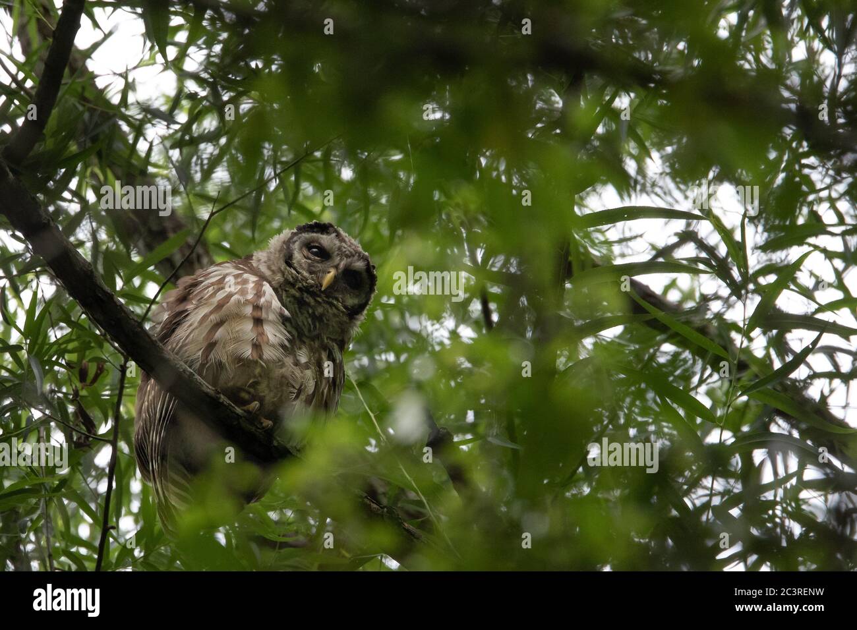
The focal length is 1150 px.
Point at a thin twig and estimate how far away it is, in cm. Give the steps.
Position in the image: (112, 464)
Opposite edges: (99, 569), (124, 356)
Size in pixels = √((124 - 99)² + (569 - 356)²) = 214 px
Physical size ≈ 19.0 cm
Depth = focal length × physical size / size in pixels = 1150 × 19.0 / 214 = 102.1 cm
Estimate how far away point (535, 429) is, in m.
0.65
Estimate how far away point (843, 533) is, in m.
0.66
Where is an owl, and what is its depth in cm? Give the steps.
Position in the image: (252, 352)
Opposite edges: (146, 481), (347, 236)
Size in pixels = √((347 - 146)² + (481 - 236)²) = 317 px
Physical size ≈ 34.7 cm
Depth = focal length × physical size / size in pixels = 1150 × 34.7 / 317 = 125.9 cm
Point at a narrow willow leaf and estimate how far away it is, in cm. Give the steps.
Position in the image: (633, 271)
Opposite edges: (571, 278), (707, 269)
Size in pixels = √((707 - 571)² + (278 - 269)²) = 136 px
Physical size ≈ 11.5 cm
Depth = focal length × physical size / size in pixels = 1150 × 11.5 / 136 = 97.2 cm
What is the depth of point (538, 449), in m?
0.65
